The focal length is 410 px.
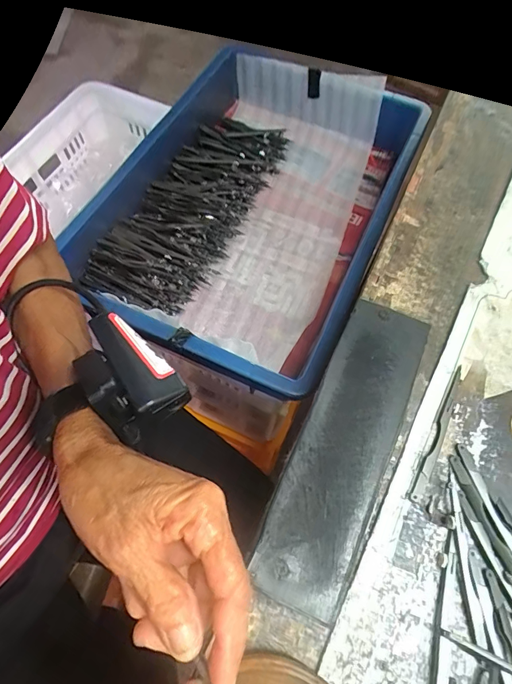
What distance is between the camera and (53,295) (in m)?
0.280

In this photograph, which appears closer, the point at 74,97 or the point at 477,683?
the point at 477,683

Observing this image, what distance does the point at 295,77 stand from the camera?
502 millimetres

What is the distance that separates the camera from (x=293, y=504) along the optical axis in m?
0.255

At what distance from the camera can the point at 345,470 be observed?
0.263 meters

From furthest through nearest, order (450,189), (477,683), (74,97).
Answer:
1. (74,97)
2. (450,189)
3. (477,683)

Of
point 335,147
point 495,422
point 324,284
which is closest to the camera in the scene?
point 495,422

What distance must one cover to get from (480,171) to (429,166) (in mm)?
48

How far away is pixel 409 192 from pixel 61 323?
310mm

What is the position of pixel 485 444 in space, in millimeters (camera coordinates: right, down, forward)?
(161, 72, 286)

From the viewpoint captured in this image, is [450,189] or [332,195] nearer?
[450,189]

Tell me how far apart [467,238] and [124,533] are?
350mm

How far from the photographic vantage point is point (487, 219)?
1.196 ft

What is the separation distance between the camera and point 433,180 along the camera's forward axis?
377 mm

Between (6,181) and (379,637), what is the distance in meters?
0.355

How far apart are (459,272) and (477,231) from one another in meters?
0.053

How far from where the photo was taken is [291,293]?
1.482ft

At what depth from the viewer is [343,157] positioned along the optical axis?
0.522 m

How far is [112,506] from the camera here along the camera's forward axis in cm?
18.2

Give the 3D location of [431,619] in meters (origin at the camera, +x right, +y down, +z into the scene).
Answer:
(0.104, 0.164, 0.240)

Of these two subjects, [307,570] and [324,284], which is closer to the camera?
[307,570]

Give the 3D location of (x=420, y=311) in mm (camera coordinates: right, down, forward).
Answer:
(134, -25, 330)

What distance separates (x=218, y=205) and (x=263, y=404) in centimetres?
24.4
